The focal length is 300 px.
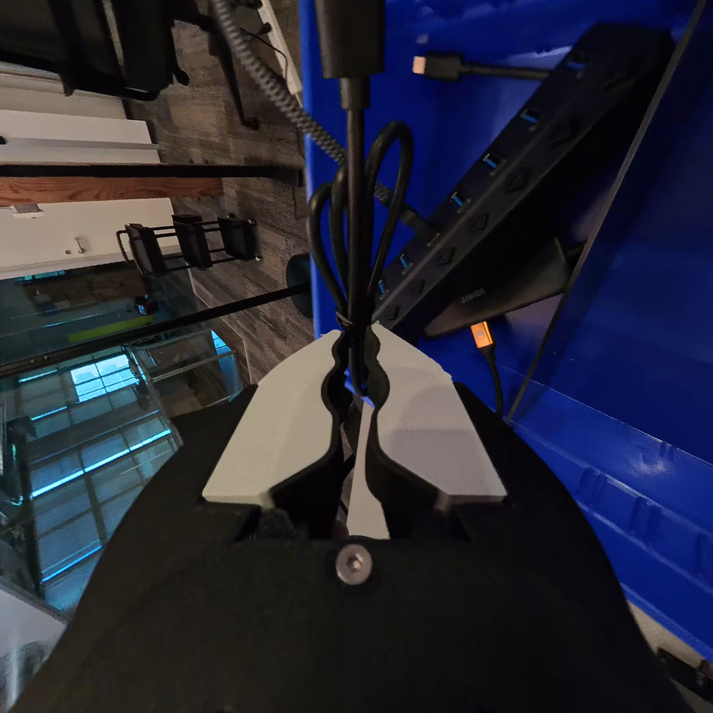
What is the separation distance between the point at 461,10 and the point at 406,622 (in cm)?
21.4

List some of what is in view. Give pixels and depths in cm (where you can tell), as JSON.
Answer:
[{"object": "multi-port hub", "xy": [513, 216], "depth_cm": 14.6}, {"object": "bundled black USB cable", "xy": [357, 216]}, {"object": "blue bin", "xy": [578, 443], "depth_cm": 18.3}]

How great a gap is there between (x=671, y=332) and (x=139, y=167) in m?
1.726

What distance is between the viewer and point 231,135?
1849mm

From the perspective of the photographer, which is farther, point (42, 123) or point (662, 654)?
point (42, 123)

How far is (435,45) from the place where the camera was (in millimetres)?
167

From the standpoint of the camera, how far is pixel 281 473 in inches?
2.65

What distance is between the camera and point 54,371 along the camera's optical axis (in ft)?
14.572

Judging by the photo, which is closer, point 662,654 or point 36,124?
point 662,654

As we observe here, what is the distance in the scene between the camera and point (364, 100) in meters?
0.080

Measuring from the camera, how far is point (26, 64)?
1145mm

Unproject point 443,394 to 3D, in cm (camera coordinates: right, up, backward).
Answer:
(2.6, -1.1, -8.9)

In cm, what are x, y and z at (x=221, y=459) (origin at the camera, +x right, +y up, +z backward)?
(-3.2, -2.4, -7.0)

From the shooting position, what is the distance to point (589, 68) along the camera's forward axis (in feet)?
0.415

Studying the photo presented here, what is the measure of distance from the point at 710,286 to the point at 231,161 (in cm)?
241.7

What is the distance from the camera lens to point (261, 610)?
0.144 feet

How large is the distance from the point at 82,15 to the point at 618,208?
1.970m

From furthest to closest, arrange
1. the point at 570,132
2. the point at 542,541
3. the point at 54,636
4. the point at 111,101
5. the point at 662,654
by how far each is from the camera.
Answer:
the point at 54,636, the point at 111,101, the point at 662,654, the point at 570,132, the point at 542,541
